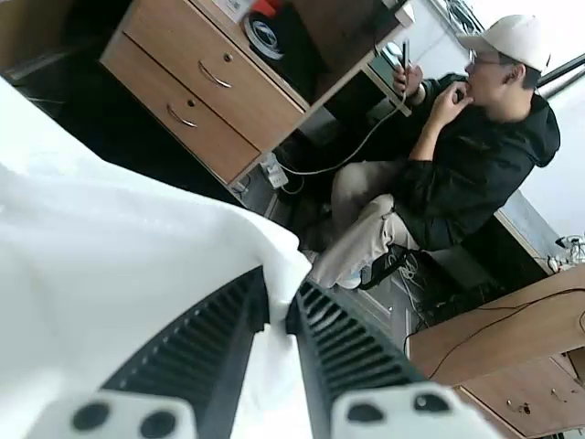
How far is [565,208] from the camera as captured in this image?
8.851 feet

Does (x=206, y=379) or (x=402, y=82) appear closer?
(x=206, y=379)

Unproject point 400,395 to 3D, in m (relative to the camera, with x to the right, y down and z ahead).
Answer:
(0.018, 0.033, 0.077)

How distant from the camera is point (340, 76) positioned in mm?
1115

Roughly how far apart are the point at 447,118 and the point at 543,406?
1.127 metres

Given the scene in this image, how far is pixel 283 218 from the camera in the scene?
1.665 m

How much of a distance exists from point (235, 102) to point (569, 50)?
2.583 metres

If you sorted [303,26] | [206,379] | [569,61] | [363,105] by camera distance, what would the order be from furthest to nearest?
[569,61] → [363,105] → [303,26] → [206,379]

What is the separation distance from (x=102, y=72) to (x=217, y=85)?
0.336 m

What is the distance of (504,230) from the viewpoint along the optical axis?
1.642 metres

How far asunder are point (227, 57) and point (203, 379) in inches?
42.82

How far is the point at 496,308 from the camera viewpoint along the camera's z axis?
173.5cm

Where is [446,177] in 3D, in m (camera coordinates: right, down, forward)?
(0.448, -0.130, 1.281)

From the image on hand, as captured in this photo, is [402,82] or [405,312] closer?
[402,82]

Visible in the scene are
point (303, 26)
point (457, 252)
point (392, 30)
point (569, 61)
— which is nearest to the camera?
point (392, 30)

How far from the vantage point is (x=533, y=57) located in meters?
1.181

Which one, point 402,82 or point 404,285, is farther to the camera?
point 404,285

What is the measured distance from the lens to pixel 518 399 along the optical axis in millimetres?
1533

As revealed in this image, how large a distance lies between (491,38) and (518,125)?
27.5cm

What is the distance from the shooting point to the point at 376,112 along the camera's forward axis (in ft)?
5.399

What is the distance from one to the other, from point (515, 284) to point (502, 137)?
0.865m

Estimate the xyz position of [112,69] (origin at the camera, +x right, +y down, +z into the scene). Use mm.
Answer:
(-523, -415, 1145)

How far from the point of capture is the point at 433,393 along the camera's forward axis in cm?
7.8
